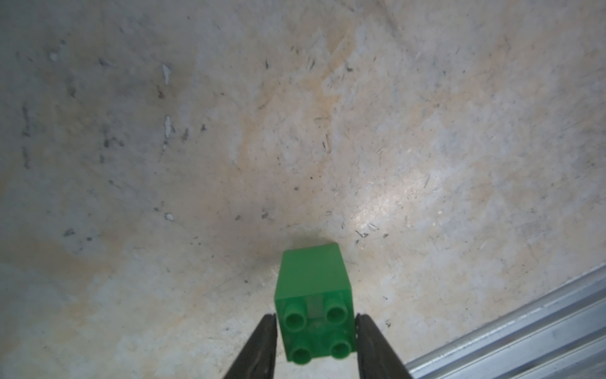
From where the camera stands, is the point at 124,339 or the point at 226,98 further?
the point at 124,339

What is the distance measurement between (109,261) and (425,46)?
18.7 centimetres

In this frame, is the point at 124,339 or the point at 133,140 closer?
the point at 133,140

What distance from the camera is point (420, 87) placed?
0.098 m

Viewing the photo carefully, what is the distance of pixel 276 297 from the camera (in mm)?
83

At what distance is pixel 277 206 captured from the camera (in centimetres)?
10.9

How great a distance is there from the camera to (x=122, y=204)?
0.106 m

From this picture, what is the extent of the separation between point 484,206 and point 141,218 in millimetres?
181

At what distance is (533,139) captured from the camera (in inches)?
4.17

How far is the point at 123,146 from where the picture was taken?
0.326 feet

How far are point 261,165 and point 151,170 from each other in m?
0.053

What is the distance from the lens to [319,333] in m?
0.083

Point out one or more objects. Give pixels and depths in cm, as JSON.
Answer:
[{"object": "green brick", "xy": [311, 275], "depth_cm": 9.2}]

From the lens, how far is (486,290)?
0.128 m

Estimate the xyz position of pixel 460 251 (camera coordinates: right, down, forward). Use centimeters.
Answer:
(8.6, 2.8, 12.0)

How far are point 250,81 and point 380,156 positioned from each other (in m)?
0.069

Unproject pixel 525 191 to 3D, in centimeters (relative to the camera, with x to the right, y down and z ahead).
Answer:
(11.6, -0.4, 11.3)
